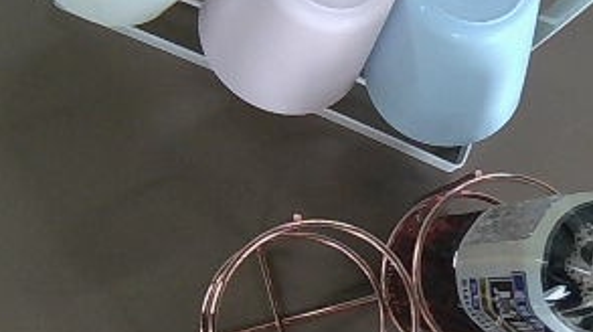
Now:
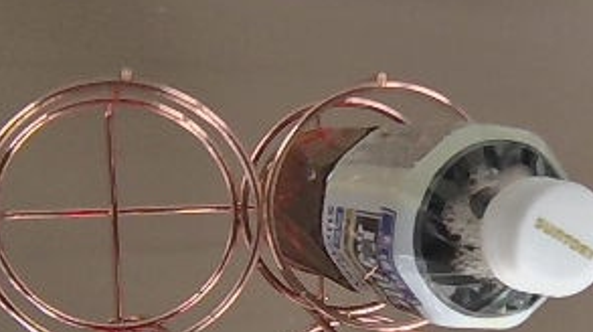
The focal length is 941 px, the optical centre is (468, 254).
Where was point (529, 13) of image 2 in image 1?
hidden
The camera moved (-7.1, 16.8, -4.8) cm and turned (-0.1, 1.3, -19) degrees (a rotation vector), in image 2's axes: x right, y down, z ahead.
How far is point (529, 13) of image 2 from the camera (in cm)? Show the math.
Same point in image 1: hidden, so can't triangulate
Depth by eye ≈ 57.0 cm
